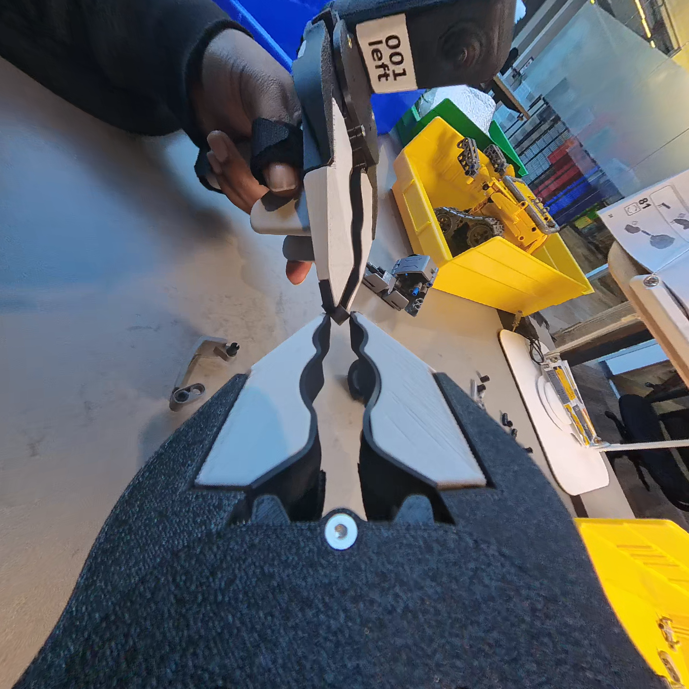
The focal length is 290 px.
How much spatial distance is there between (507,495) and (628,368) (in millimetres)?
4040

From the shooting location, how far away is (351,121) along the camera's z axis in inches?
6.43

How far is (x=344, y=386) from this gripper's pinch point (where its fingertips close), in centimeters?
9.4

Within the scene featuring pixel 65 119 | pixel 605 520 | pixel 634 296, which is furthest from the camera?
pixel 634 296

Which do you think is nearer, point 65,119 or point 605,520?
point 65,119

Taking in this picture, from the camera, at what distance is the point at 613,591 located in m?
0.306

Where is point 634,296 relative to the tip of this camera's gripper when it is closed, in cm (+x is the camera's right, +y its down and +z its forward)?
(32.8, -4.0, 17.4)

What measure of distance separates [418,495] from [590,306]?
16.969 ft

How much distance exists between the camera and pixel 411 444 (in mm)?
72

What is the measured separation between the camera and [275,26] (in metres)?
0.420

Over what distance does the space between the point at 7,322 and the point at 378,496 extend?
0.747 ft

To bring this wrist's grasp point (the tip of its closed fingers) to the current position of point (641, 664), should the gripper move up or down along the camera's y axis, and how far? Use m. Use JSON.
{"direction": "down", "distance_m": 0.060}

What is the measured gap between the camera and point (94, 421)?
0.140 metres

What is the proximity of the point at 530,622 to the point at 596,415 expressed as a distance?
320.9 cm

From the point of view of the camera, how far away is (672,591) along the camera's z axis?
0.291 m

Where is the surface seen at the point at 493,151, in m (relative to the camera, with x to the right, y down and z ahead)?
(0.224, -0.290, 0.434)

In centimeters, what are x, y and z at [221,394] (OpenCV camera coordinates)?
(-3.7, 1.5, 8.7)

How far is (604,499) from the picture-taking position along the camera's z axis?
0.390 metres

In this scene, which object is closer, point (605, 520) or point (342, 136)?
point (342, 136)

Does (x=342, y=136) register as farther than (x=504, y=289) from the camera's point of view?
No

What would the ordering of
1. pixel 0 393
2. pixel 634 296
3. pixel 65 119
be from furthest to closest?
pixel 634 296
pixel 65 119
pixel 0 393

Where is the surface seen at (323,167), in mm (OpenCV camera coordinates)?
(-9, -81, 132)

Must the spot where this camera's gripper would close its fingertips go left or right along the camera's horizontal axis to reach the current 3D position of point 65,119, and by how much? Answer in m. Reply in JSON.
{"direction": "left", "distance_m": 0.192}

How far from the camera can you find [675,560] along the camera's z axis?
9.60 inches

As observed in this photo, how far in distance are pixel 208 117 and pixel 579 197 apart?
5.447 m

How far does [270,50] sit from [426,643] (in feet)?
1.496

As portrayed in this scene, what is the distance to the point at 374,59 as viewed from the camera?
17.5cm
